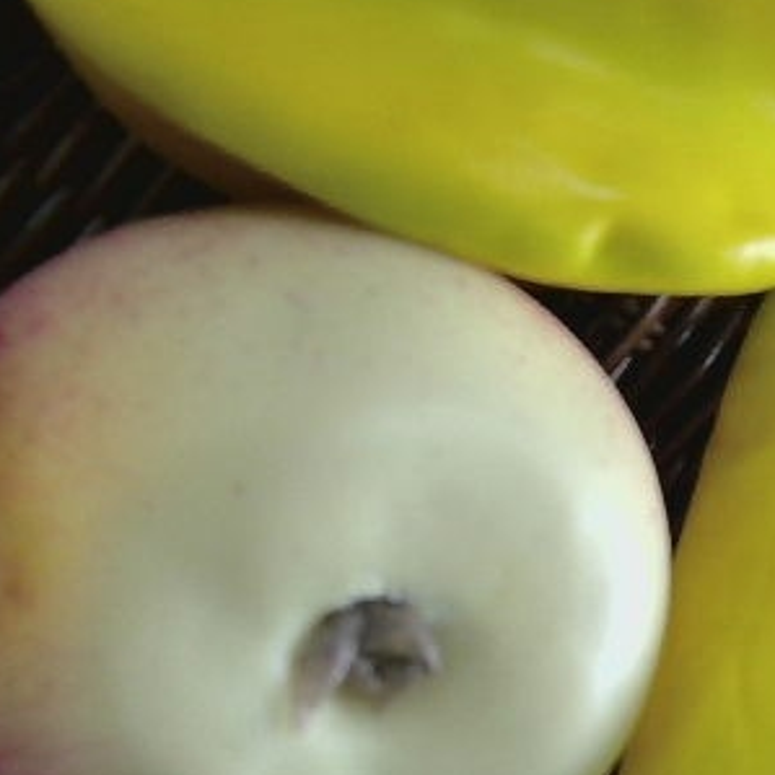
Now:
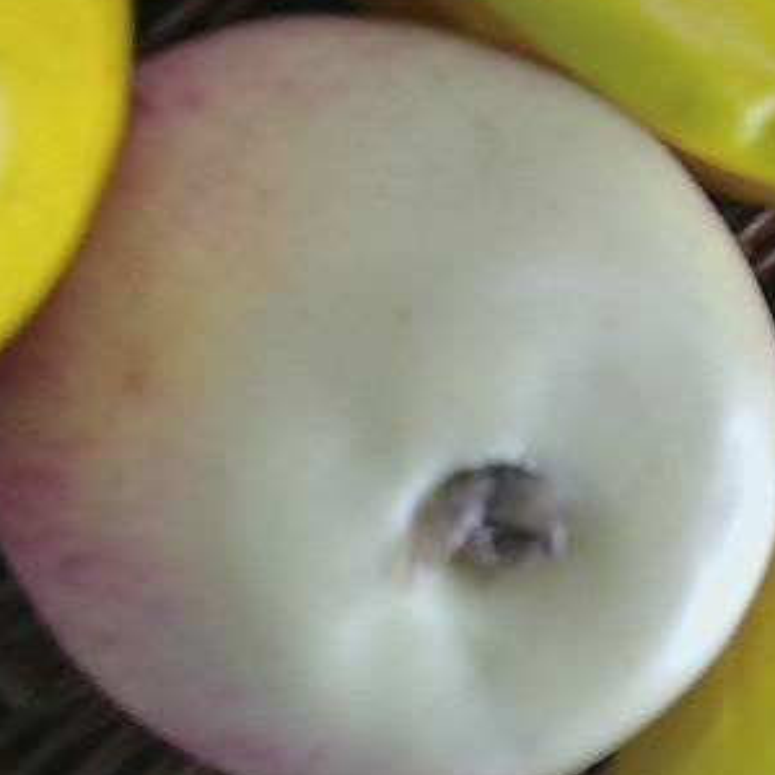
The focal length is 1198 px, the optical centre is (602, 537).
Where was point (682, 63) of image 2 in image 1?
[508, 210]
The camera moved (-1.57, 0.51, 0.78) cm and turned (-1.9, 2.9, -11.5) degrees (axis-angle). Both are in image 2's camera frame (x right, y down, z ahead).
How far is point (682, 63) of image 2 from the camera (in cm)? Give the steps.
In image 1: (508, 210)
Lens distortion: small
Corrected for the turn = (508, 210) rotated by (1.9, -2.9, 11.5) degrees = (518, 147)
Shift in x = 518 - 682 = -164 px
Pixels from centre = 518 - 602 = -84 px
Depth = (focal length * move right - pixels from centre * move ahead) / shift = (1198 * (-1.57) - (-84) * 0.78) / (-164) = (-1880.86 - (-65.52)) / (-164) = -1815.34 / (-164) = 11.1 cm
